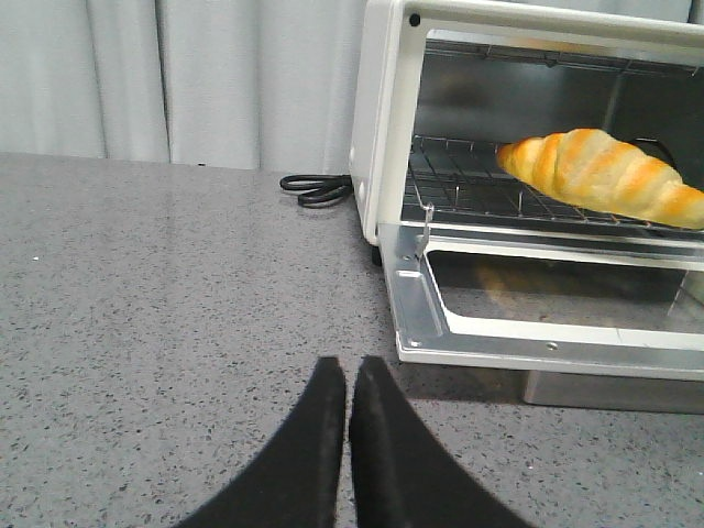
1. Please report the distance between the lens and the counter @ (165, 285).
about 38.1 cm
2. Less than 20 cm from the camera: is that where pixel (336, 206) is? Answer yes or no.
no
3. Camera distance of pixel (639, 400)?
about 30.1 cm
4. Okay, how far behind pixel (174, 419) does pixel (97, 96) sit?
about 35.4 cm
